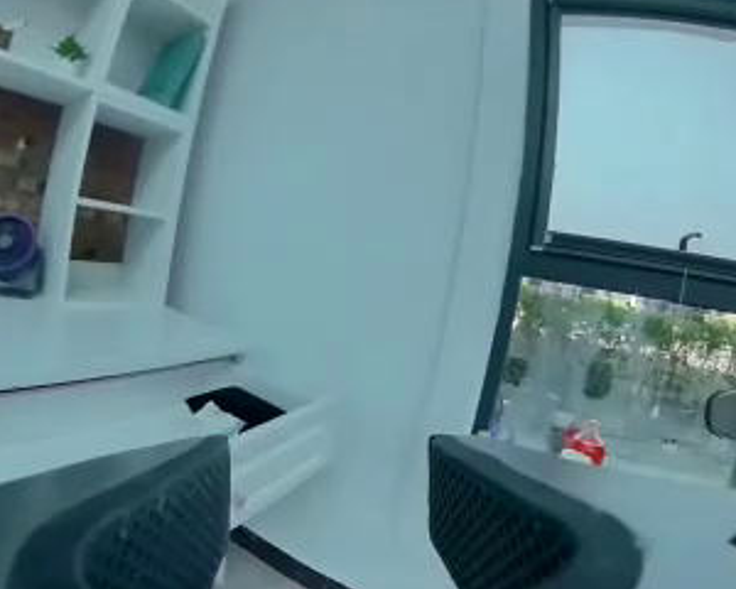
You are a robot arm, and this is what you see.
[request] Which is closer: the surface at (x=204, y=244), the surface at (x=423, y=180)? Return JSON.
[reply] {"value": "surface at (x=423, y=180)"}
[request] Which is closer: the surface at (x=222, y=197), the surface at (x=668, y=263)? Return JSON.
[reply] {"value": "surface at (x=668, y=263)"}
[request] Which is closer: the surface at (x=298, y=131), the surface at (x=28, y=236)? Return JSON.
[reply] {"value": "surface at (x=28, y=236)"}
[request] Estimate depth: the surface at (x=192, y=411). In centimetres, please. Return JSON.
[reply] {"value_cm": 65.3}
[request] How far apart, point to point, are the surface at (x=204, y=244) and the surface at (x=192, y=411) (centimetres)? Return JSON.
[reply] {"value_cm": 62.9}
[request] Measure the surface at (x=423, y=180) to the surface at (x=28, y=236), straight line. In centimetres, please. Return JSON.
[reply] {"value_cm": 94.7}
